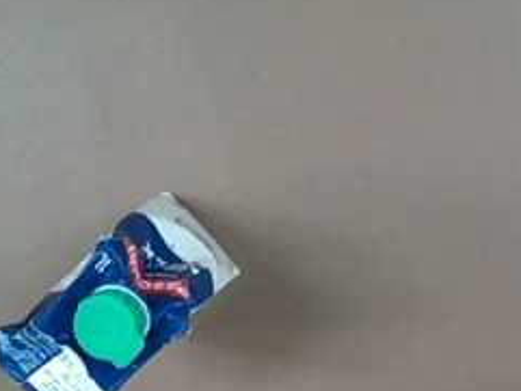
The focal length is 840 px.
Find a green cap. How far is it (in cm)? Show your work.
Pixel: (109, 316)
Endpoints: (95, 357), (129, 289)
Size in pixels = sqrt((129 - 95)^2 + (357 - 289)^2) = 76 px
True size: about 3.4 cm
Depth = focal length * true size / size in pixels = 840 * 3.4 / 76 = 37.6 cm
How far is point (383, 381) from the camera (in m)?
0.59
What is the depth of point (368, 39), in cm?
55.3
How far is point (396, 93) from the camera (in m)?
0.56
